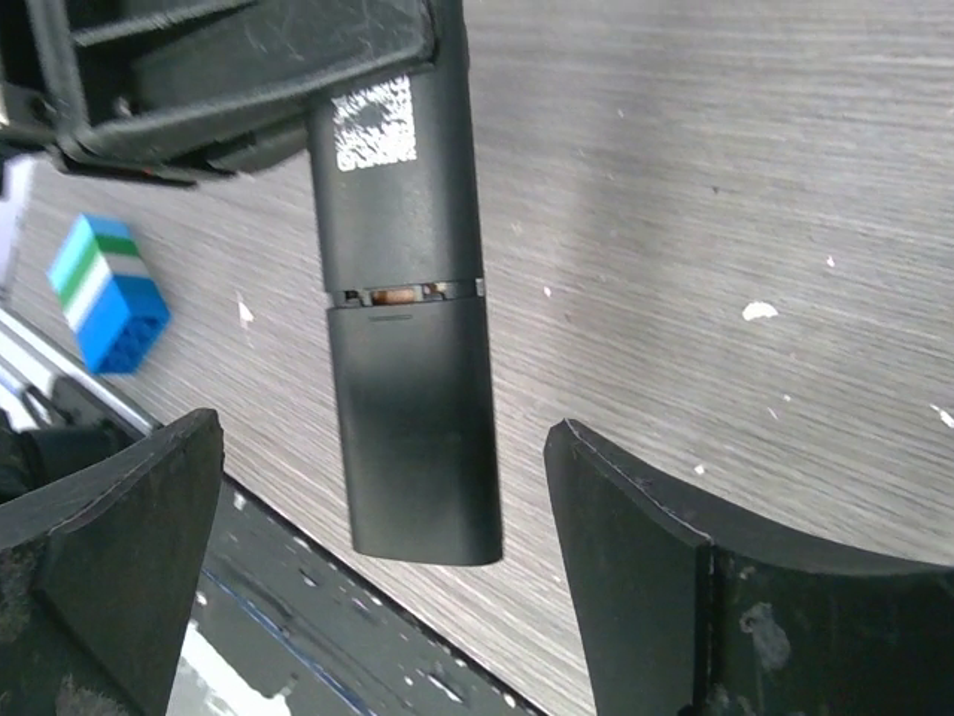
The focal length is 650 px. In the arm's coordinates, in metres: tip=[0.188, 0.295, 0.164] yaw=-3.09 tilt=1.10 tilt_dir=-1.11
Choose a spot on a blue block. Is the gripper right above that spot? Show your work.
Blue block: pixel (117, 334)
Spot straight below the gripper: (382, 433)
Gap right in the image ≈ -0.316 m
Gap up in the image ≈ 0.054 m
Image right, in the arm's axes = (cos(yaw), sin(yaw)) = (cos(-3.09), sin(-3.09)) = (-0.999, -0.052)
Image up, in the arm's axes = (-sin(yaw), cos(yaw)) = (0.052, -0.999)
Move = gap right × image right + gap up × image up = -0.316 × (-0.999, -0.052) + 0.054 × (0.052, -0.999) = (0.318, -0.038) m
Target = tip + move = (0.188, 0.295) + (0.318, -0.038) = (0.506, 0.257) m
Length of the move = √(0.318² + (-0.038)²) = 0.320 m
Lined up (within 0.02 m)? 0.320 ≥ 0.02, so no
